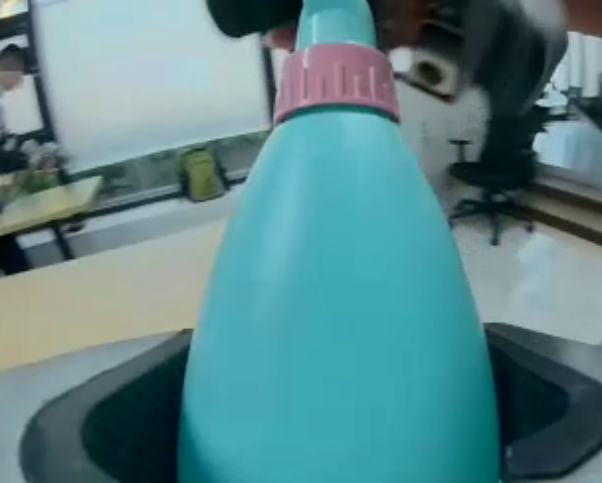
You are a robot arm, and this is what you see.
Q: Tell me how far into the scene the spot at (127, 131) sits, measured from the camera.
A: 197.4cm
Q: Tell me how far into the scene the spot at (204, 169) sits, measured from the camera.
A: 205.6cm
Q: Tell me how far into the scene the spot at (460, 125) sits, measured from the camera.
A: 219.6cm
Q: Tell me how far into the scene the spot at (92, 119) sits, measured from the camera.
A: 183.0cm
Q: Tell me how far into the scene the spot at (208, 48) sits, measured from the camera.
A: 191.6cm
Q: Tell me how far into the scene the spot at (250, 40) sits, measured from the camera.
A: 199.1cm
